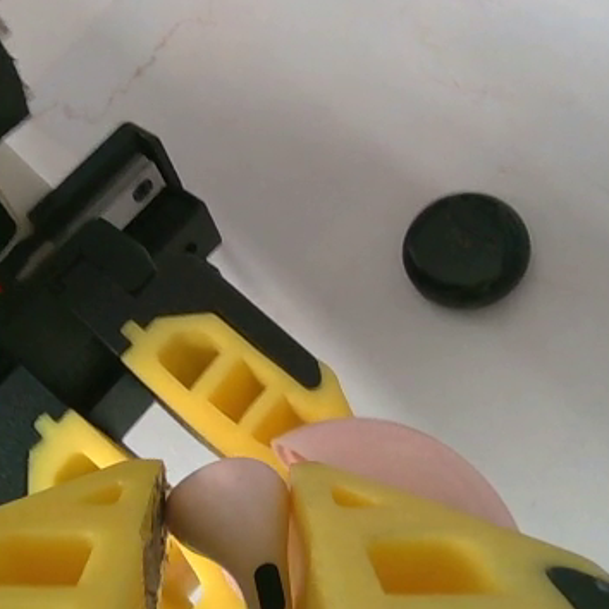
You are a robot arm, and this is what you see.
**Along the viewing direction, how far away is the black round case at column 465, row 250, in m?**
0.267 meters.

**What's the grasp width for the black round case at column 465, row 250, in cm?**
4.8 centimeters.

